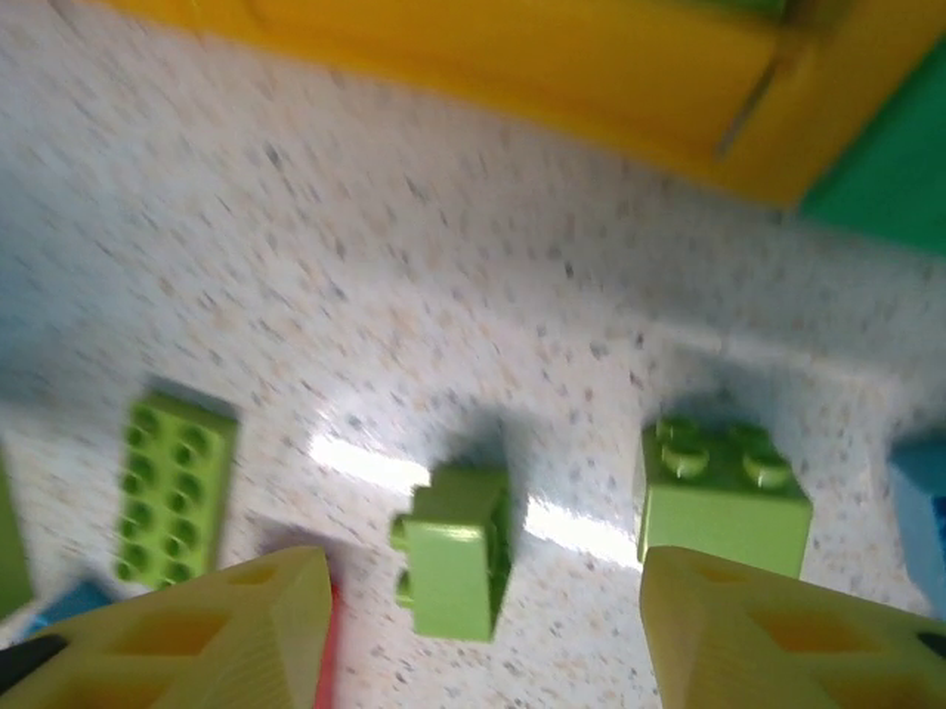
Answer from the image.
- Loading items starting from the right side of the image, is the small green lego located at x=454, y=556 loaded before or after the square green lego located at x=722, y=497?
- after
- If the photo were rotated 90 degrees clockwise, would the small green lego located at x=454, y=556 appear below or above the square green lego located at x=722, y=497?
- above
